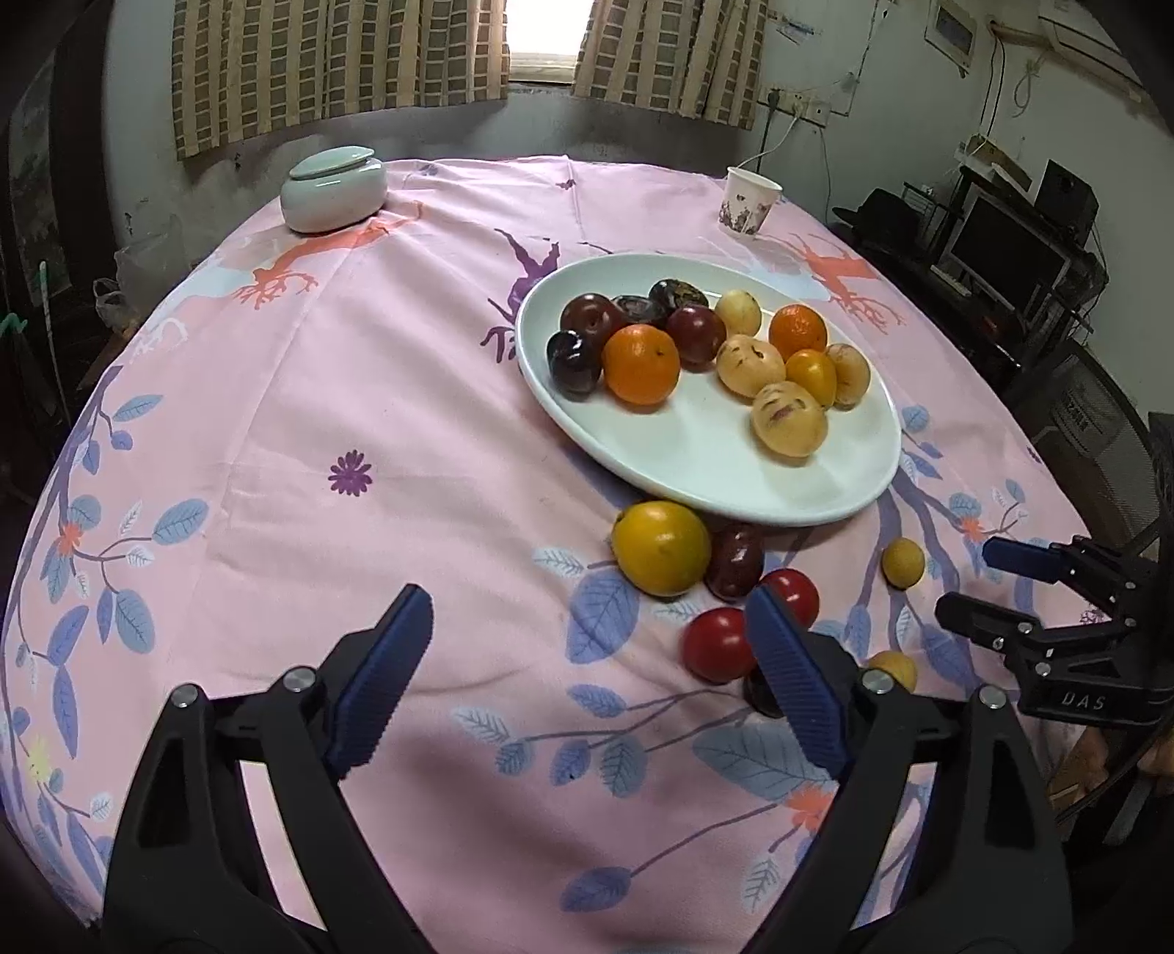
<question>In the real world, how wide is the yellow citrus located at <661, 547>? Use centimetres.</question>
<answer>4.0</answer>
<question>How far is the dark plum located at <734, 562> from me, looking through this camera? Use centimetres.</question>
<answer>17.6</answer>
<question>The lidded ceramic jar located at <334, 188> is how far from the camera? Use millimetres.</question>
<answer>372</answer>
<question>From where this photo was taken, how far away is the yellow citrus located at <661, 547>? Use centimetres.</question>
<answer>17.1</answer>
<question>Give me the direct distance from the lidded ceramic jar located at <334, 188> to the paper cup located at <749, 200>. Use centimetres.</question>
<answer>47.9</answer>
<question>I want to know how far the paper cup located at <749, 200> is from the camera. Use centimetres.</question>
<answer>44.7</answer>
